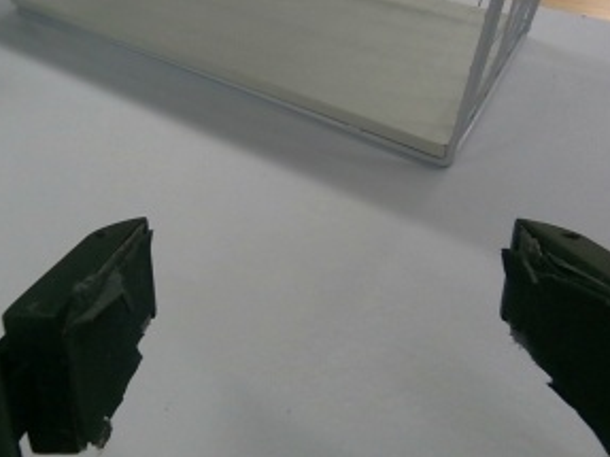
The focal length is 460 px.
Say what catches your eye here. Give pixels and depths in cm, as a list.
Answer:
- rack [296,37]: 32.6 cm

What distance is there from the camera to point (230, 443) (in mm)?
181

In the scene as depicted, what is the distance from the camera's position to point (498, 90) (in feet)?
0.99

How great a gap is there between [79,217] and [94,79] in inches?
5.12

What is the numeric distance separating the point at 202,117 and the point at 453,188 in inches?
6.34

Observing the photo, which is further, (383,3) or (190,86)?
(383,3)

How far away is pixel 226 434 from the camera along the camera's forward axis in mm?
183

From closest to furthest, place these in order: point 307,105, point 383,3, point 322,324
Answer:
1. point 322,324
2. point 307,105
3. point 383,3

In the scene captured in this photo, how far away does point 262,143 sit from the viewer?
28.1cm

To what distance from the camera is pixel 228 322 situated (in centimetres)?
21.2

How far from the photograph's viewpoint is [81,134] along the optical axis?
0.951 ft

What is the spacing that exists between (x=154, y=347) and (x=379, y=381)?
0.10 metres

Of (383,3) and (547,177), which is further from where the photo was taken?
(383,3)

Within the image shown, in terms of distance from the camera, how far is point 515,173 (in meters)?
0.26

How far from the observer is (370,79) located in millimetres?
292

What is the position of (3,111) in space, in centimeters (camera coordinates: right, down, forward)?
(-20.7, -8.0, 30.7)

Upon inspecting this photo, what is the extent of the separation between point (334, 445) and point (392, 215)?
0.12m

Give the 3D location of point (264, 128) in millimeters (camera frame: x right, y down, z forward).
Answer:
(-25, -63, 288)
